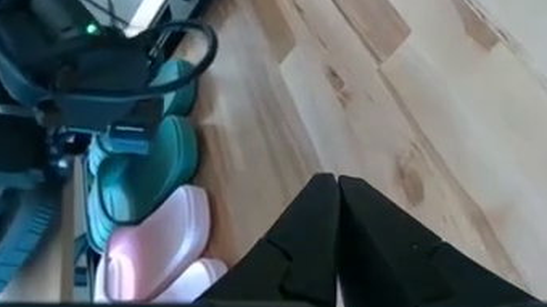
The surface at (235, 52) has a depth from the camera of 0.610 meters.
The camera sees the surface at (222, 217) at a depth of 0.557 meters.
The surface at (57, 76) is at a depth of 0.318 meters.
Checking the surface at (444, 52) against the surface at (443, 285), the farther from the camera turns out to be the surface at (444, 52).
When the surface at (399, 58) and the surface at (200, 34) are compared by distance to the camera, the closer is the surface at (399, 58).
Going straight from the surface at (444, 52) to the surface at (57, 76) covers 0.265 meters.
